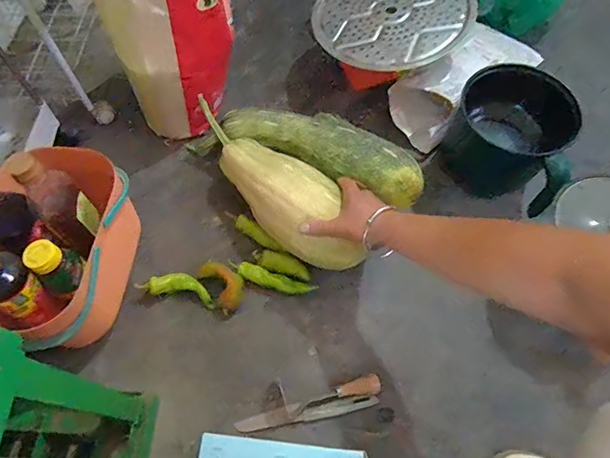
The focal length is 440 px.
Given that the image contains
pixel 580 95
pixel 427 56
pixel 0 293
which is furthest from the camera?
pixel 580 95

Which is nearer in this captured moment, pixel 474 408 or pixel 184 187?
pixel 474 408

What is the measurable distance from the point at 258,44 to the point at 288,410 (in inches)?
27.36

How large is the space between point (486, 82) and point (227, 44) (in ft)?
1.41

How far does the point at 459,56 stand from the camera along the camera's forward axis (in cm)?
80.3

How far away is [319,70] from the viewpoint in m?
0.85

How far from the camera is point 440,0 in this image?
2.524 ft

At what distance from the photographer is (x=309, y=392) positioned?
60.8 centimetres

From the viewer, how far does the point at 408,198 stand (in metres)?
0.66

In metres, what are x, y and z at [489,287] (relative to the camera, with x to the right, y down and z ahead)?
(0.173, 0.056, 0.425)

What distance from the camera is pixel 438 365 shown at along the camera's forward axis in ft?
2.04

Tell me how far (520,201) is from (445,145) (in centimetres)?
14.5

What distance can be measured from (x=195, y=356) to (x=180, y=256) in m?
0.16

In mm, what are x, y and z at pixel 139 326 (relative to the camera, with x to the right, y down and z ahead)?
(-242, 142, 625)

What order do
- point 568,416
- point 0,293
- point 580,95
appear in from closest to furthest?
point 0,293, point 568,416, point 580,95

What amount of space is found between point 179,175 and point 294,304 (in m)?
0.32

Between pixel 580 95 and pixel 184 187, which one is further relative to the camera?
pixel 580 95

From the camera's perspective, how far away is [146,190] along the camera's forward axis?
2.507 ft

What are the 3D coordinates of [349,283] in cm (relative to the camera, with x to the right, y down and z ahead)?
(6.7, 8.3, 66.6)

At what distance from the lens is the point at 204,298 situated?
2.144 feet

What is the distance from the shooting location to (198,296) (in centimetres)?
65.5

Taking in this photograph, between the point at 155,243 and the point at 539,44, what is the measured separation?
0.86 metres

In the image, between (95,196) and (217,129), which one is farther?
(217,129)
